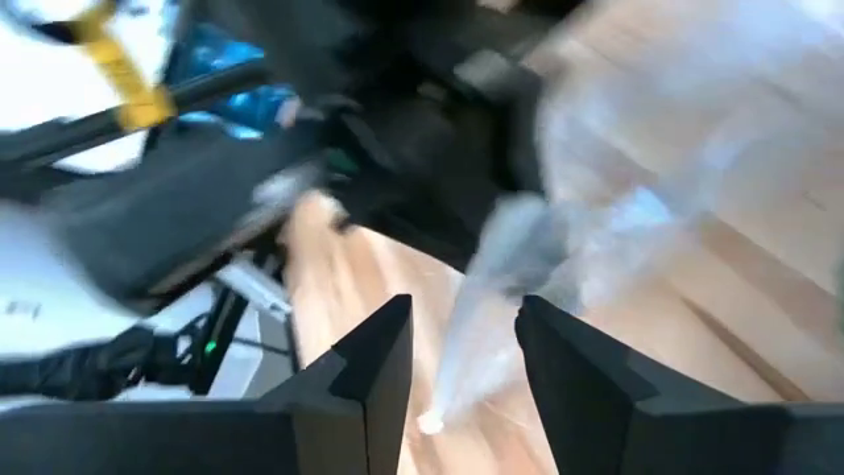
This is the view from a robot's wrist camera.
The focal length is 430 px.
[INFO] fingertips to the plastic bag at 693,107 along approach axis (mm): 58
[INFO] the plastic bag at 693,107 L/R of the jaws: right
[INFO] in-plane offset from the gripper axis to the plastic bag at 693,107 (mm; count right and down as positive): (81, -47)
